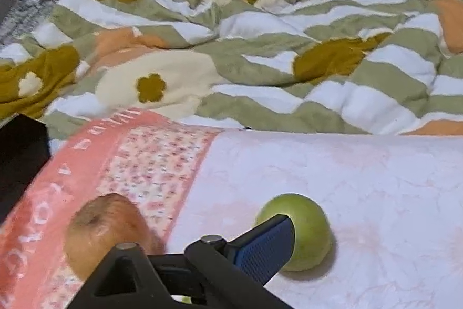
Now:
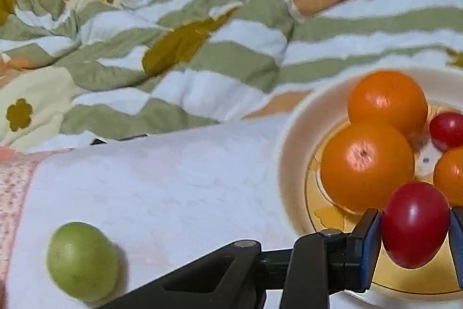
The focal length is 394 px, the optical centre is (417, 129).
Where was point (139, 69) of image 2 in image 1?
[288, 72]
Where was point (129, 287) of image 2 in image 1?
[335, 263]
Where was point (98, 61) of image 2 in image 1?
[243, 56]
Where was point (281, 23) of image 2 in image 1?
[432, 56]
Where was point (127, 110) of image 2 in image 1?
[273, 108]
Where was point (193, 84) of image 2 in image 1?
[352, 96]
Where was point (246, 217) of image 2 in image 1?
[459, 215]
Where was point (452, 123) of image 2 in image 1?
out of view
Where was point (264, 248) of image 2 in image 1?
out of view
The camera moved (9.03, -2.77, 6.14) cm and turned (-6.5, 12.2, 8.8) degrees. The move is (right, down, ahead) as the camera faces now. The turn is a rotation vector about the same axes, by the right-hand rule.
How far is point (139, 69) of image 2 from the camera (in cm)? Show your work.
Match in image 1: (288, 72)
Lens distortion: too large to triangulate
Depth by eye ≈ 57.0 cm
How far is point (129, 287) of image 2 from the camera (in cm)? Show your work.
Match in image 1: (335, 263)
Lens distortion: too large to triangulate
Depth by eye ≈ 19.0 cm
